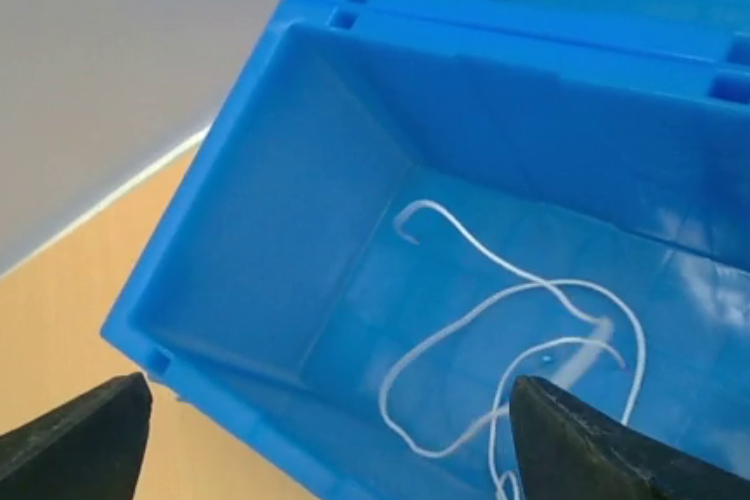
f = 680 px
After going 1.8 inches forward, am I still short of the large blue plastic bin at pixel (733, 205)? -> Yes.
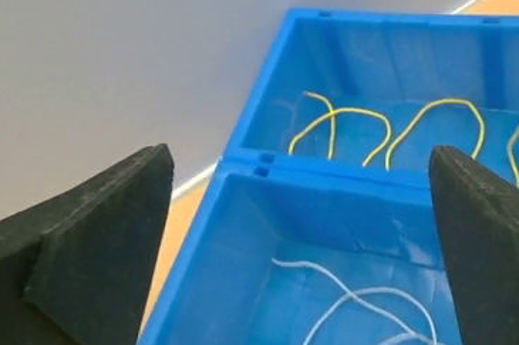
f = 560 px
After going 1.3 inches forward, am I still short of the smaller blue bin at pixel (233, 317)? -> Yes.
